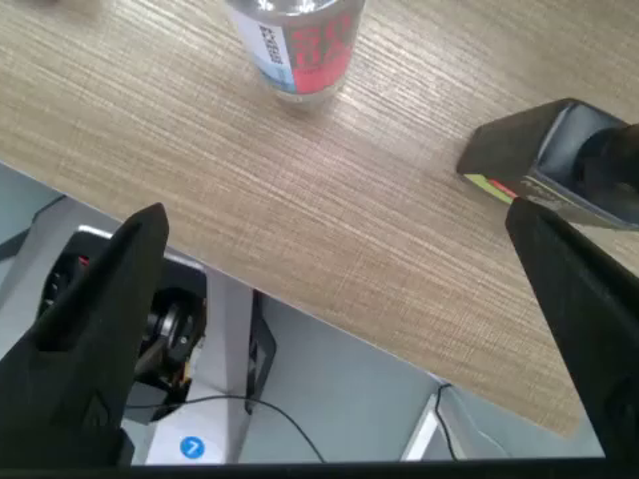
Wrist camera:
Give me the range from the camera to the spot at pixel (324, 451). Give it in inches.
44.3in.
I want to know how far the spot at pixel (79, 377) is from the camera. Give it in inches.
2.8in.
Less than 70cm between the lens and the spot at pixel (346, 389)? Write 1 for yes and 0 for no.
0
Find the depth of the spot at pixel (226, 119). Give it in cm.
27.8cm.
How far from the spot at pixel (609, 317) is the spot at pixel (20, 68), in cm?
33.4cm.
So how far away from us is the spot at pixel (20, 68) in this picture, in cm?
27.1cm.
